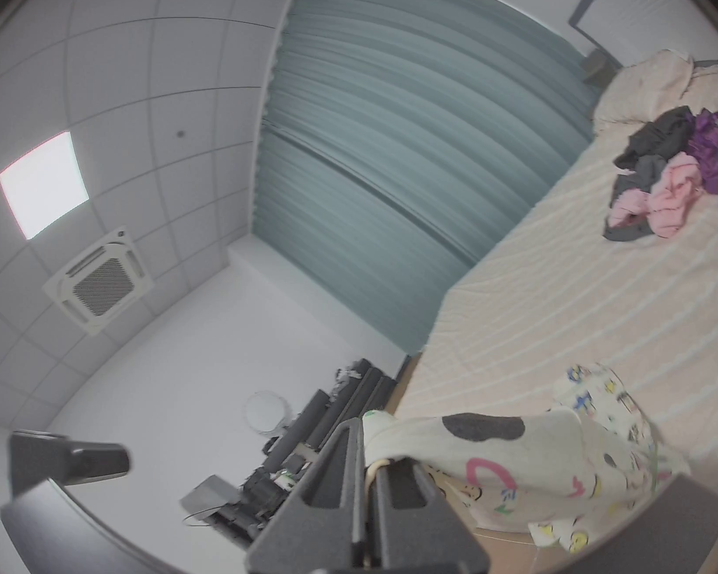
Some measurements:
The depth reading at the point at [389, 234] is 209 centimetres.
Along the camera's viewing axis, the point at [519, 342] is 59 centimetres out.
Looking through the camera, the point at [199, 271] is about 273 centimetres away.
